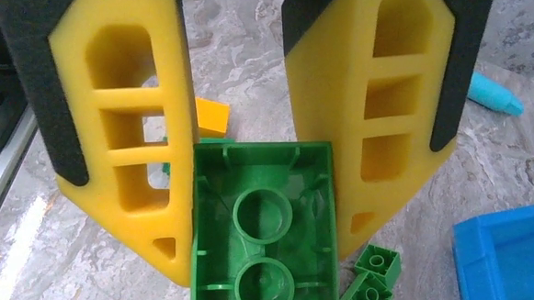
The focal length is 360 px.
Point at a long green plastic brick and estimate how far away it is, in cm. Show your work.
Pixel: (266, 275)
Edges: (192, 281), (337, 279)
Size in pixels = sqrt((337 - 192)^2 + (281 - 279)^2) = 145 px
Actual size: about 3.1 cm
Distance from the camera = focal length * actual size / size in pixels = 360 * 3.1 / 145 = 7.7 cm
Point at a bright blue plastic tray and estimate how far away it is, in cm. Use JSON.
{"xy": [503, 250], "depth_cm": 40.3}
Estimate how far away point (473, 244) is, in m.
0.349
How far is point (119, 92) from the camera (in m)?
0.059
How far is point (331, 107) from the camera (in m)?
0.078
